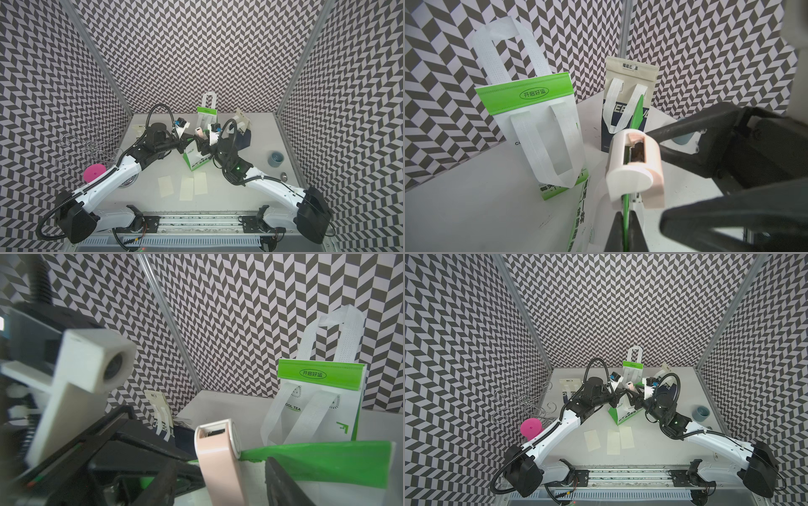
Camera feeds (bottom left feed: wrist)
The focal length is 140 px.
In the tool frame, the pink stapler seen at (218,456) is offset from the fingertips by 3 mm to the right, 10 mm up and 1 mm back.
